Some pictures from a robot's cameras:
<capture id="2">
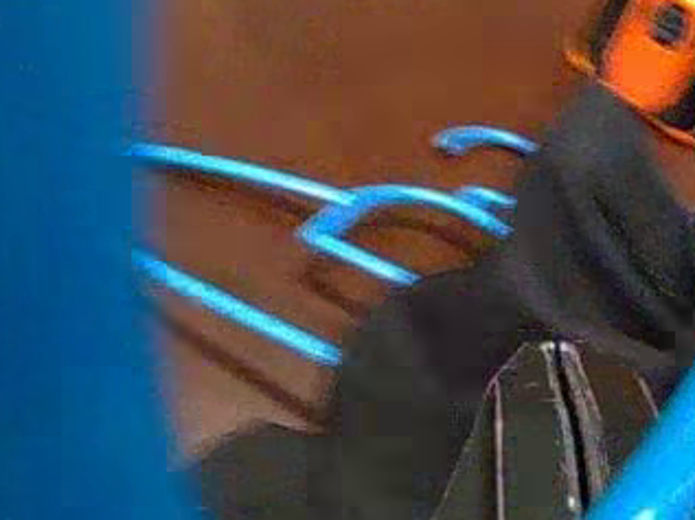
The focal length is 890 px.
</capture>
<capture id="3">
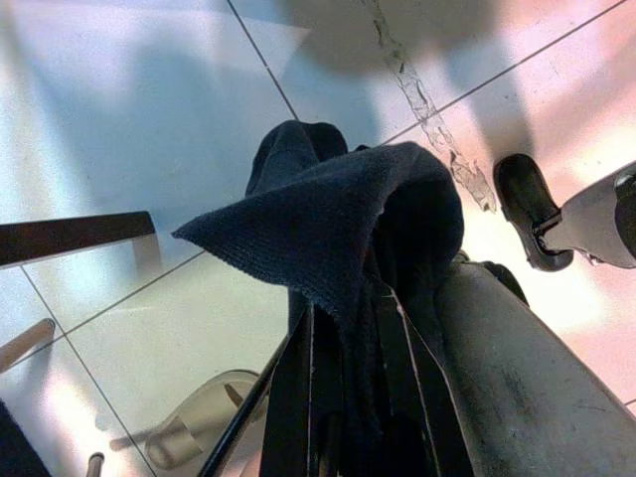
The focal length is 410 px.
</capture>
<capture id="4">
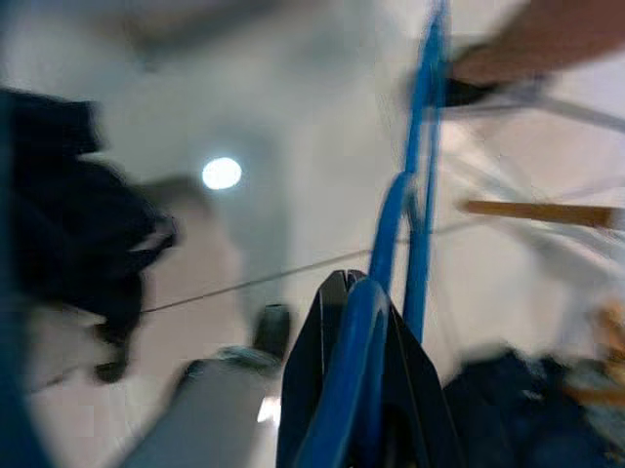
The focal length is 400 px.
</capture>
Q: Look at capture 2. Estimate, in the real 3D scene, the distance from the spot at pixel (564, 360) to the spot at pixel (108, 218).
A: 51 millimetres
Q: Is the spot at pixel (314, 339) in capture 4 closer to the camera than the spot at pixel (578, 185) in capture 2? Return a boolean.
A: True
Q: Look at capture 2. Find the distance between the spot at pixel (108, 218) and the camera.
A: 100 millimetres
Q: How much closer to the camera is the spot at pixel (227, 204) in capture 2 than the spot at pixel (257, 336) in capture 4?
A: 246 millimetres
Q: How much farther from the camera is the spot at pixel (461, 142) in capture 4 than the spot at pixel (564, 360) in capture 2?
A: 607 millimetres
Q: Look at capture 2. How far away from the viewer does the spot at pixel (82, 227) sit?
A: 98 millimetres
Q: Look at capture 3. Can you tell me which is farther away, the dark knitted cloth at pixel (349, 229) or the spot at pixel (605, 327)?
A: The spot at pixel (605, 327)
